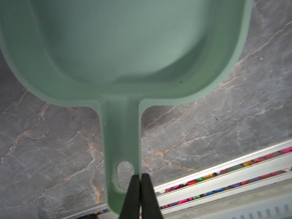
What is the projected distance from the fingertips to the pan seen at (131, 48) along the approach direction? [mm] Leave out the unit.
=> 46
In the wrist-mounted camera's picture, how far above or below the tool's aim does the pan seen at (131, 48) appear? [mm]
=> up by 84
